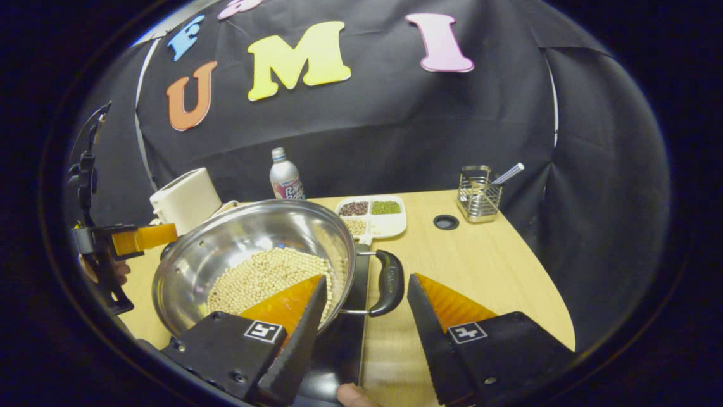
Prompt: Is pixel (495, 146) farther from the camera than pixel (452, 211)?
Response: yes

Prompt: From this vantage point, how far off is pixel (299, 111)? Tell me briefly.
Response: Approximately 0.568 metres.

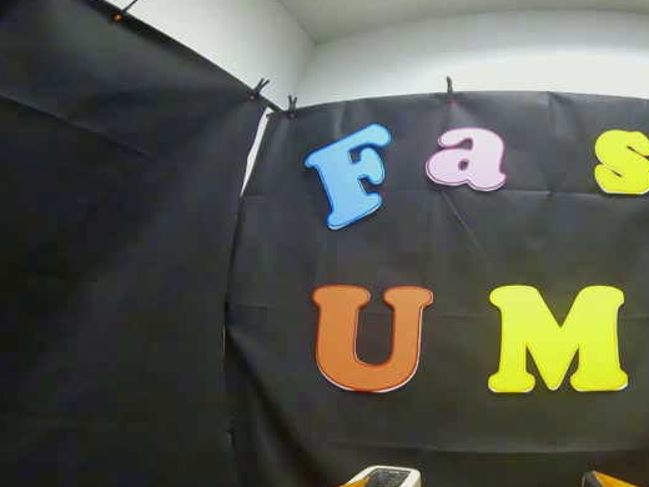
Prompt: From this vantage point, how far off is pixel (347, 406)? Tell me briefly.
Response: Approximately 0.893 metres.

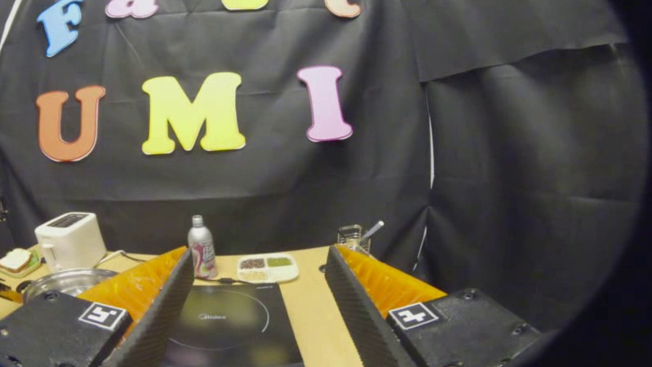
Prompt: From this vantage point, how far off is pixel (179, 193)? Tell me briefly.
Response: Approximately 0.798 metres.

